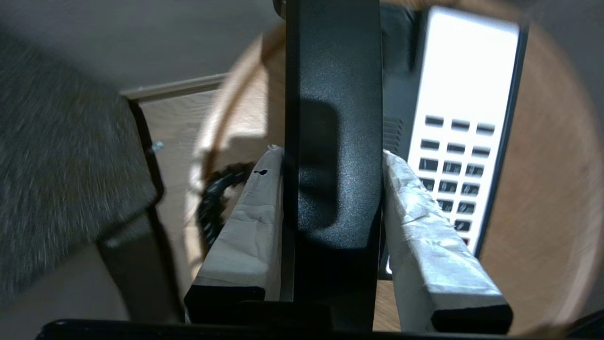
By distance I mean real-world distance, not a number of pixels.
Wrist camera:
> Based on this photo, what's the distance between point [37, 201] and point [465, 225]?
41.8 centimetres
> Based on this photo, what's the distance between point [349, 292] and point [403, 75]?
17.9 centimetres
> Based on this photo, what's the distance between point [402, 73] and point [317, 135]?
16.2 centimetres
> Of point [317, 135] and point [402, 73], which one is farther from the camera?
Point [402, 73]
